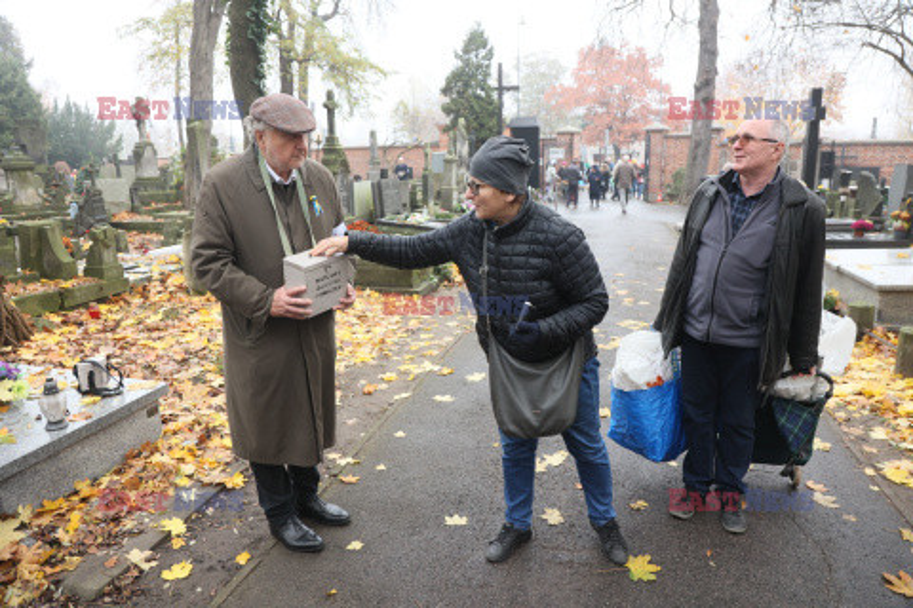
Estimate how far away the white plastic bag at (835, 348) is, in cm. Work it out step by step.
Edges: (840, 315), (832, 377)
True size ≈ 32.8 cm
Size in pixels = √((840 - 832)² + (377 - 315)²) = 63 px
Focal length ≈ 610 px
Distance from the camera = focal length × true size / size in pixels = 610 × 32.8 / 63 = 317.6 cm
